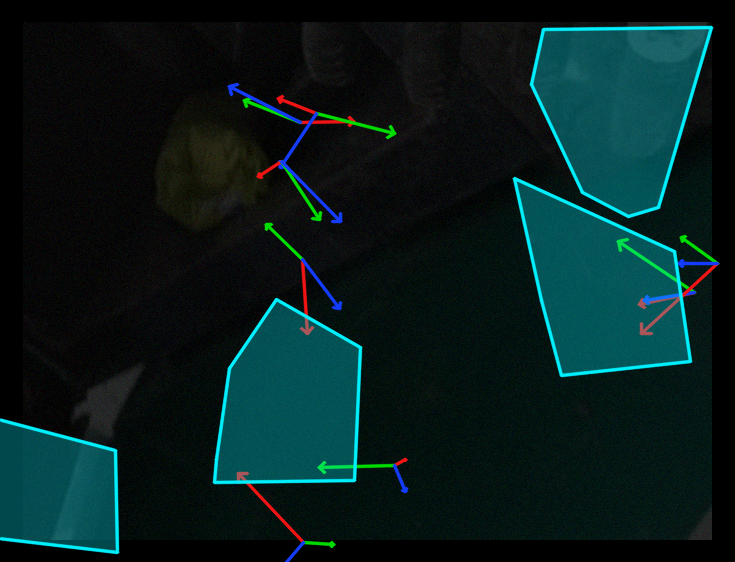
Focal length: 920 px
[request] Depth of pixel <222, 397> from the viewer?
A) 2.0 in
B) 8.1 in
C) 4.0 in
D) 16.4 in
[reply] D) 16.4 in
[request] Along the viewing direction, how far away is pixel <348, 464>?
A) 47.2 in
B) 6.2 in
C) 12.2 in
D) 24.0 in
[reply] C) 12.2 in
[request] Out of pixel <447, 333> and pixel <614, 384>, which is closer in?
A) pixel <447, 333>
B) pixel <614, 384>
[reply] B) pixel <614, 384>
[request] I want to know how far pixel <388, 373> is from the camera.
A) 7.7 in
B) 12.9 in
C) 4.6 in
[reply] B) 12.9 in
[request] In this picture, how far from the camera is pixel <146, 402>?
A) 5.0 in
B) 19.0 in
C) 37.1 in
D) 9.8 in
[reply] B) 19.0 in
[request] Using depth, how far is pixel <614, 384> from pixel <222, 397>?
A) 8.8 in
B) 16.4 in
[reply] A) 8.8 in
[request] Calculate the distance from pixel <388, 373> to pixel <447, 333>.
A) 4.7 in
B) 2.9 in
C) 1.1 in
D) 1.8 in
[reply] C) 1.1 in
